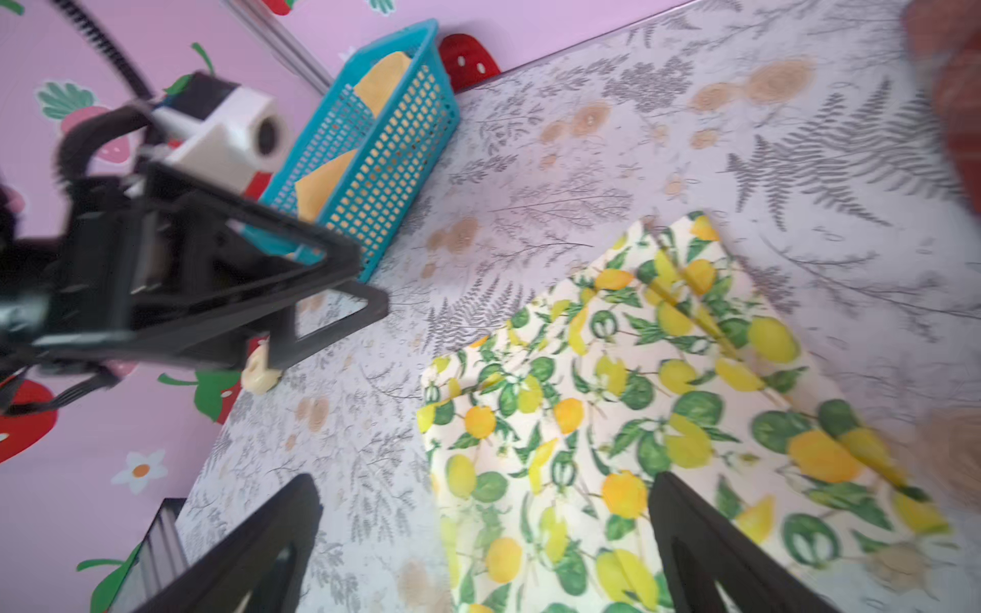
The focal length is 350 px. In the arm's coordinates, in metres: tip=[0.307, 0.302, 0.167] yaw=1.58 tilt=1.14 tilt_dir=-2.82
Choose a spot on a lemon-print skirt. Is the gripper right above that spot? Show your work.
Lemon-print skirt: pixel (649, 371)
Where the gripper would land: (613, 514)
Gap right in the picture ≈ 0.034 m
Gap up in the picture ≈ 0.070 m
Picture right, in the arm's axes = (cos(yaw), sin(yaw)) = (cos(1.58), sin(1.58)) = (-0.009, 1.000)
Picture up, in the arm's axes = (-sin(yaw), cos(yaw)) = (-1.000, -0.009)
Move = gap right * picture right + gap up * picture up = 0.034 * (-0.009, 1.000) + 0.070 * (-1.000, -0.009) = (-0.070, 0.033) m
Target = tip + move = (0.307, 0.302) + (-0.070, 0.033) = (0.237, 0.335) m
Distance to move = sqrt((-0.070)^2 + 0.033^2) = 0.077 m
Lined up (within 0.02 m)? 0.077 >= 0.02, so no
